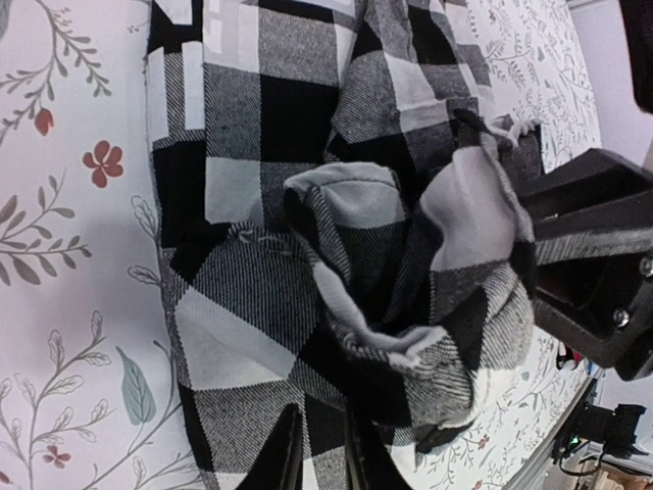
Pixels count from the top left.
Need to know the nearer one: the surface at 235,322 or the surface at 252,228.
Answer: surface at 235,322
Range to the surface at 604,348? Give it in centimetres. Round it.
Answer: 10
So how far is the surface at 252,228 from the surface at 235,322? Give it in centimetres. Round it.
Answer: 4
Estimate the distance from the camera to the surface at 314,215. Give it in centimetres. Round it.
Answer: 10
